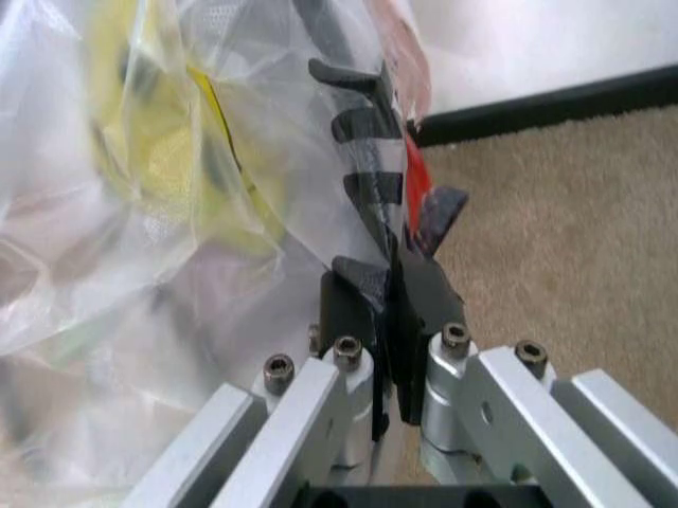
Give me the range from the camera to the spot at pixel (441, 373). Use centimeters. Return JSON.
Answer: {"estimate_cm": 9.0}
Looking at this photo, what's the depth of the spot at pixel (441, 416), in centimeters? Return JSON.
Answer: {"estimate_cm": 9.3}
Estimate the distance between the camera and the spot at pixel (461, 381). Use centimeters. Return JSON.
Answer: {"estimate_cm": 8.7}
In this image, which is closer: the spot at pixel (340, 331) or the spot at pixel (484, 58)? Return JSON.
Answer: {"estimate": "spot at pixel (340, 331)"}
